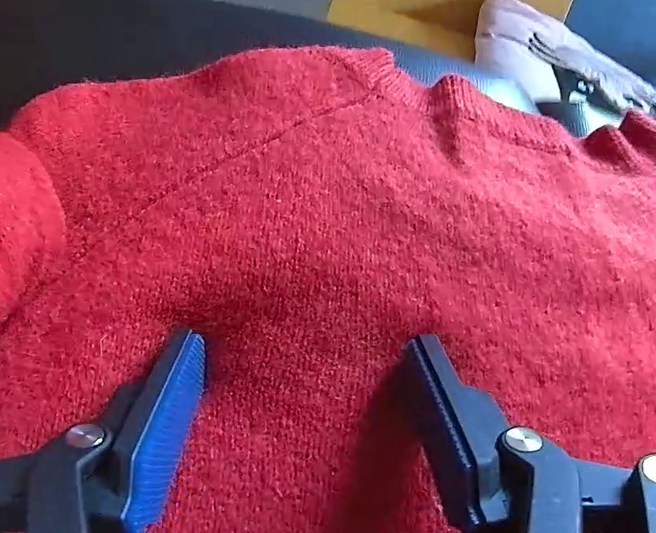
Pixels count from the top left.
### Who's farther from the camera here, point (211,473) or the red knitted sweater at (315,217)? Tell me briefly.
The red knitted sweater at (315,217), by depth.

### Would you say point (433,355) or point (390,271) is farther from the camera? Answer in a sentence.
The farther one is point (390,271).

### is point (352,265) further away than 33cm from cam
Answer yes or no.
No.

